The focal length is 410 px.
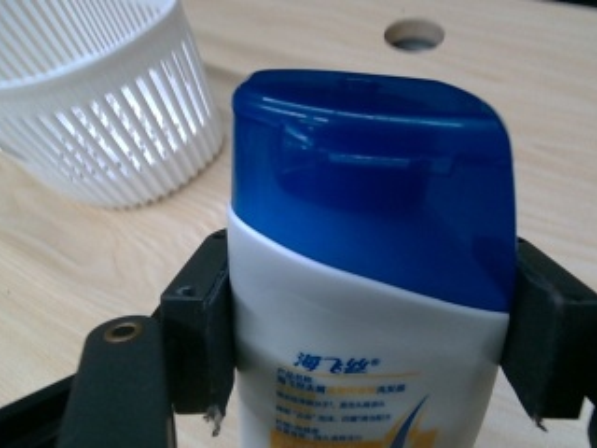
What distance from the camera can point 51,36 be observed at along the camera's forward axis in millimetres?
294

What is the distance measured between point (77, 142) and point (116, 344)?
181 millimetres

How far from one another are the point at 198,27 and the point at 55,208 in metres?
0.21

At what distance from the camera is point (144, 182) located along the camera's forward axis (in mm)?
248

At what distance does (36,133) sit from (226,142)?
11.5 cm

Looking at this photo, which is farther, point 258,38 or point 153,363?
point 258,38

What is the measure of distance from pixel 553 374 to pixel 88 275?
0.24m

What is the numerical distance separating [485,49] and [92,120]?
0.28 m

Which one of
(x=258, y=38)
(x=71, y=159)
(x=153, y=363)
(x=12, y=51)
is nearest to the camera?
(x=153, y=363)

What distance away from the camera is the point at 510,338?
0.08m

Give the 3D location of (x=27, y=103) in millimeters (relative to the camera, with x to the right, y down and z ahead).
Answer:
(-122, -54, 189)

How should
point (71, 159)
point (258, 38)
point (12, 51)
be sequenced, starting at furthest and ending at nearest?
point (258, 38)
point (12, 51)
point (71, 159)

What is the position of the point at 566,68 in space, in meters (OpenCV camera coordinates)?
(0.195, -0.114, 0.282)

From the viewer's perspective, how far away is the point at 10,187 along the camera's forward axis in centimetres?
29.7

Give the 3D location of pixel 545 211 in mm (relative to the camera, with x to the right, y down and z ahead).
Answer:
(140, -7, 220)

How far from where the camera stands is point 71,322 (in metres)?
0.23

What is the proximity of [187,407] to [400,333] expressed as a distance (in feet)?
0.14

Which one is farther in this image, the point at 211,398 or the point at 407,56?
the point at 407,56

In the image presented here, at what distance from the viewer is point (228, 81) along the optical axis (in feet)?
1.08

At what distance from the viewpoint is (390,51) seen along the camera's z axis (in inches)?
12.66

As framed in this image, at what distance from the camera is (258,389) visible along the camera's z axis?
8.0 centimetres

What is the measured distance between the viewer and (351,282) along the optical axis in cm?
6.7

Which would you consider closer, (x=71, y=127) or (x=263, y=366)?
(x=263, y=366)
